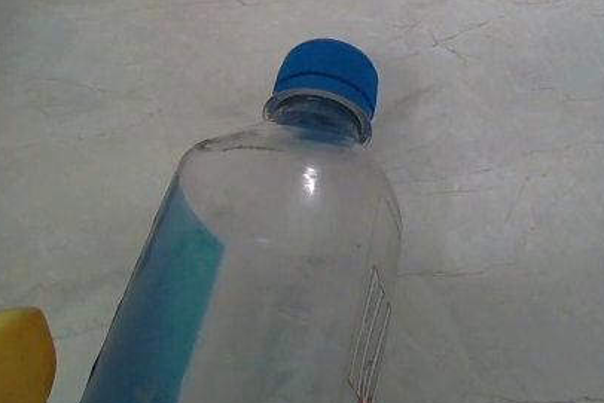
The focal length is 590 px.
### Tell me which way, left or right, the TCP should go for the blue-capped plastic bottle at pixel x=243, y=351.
It's left for the blue-capped plastic bottle at pixel x=243, y=351.

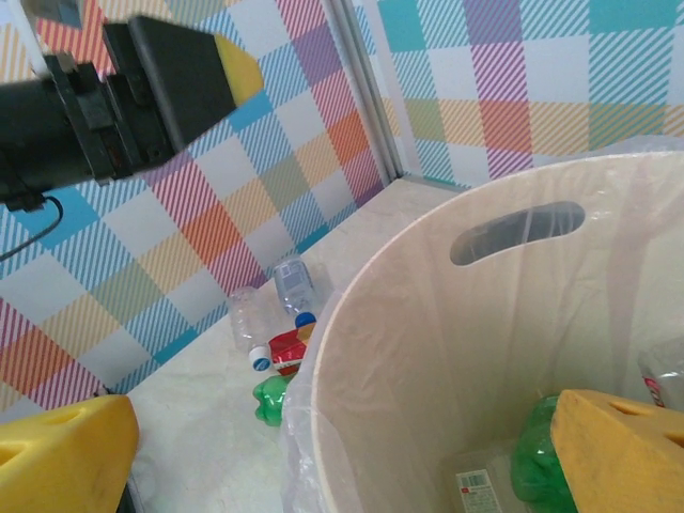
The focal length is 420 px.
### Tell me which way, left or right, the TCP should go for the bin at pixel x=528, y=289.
It's right for the bin at pixel x=528, y=289.

